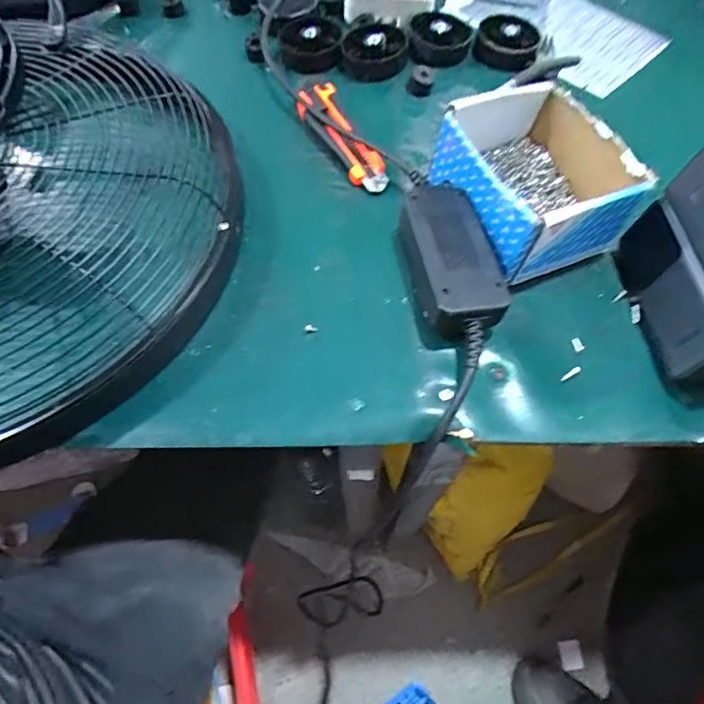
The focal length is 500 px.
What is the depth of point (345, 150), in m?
0.44
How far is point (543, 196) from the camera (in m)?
0.36
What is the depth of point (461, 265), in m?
0.35
